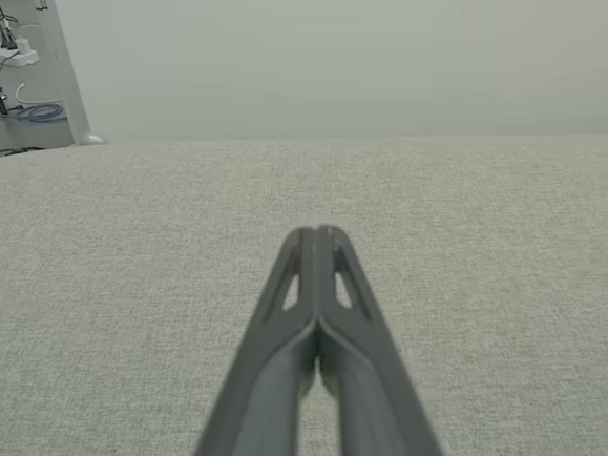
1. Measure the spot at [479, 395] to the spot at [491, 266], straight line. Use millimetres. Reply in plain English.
It's about 92 mm.
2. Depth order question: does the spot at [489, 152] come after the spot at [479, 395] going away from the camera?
yes
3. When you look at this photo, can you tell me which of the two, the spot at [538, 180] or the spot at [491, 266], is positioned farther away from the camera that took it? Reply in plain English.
Farther: the spot at [538, 180]
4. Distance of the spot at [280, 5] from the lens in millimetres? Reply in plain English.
It's about 616 mm away.
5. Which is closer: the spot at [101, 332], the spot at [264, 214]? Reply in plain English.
It looks like the spot at [101, 332] is nearer.
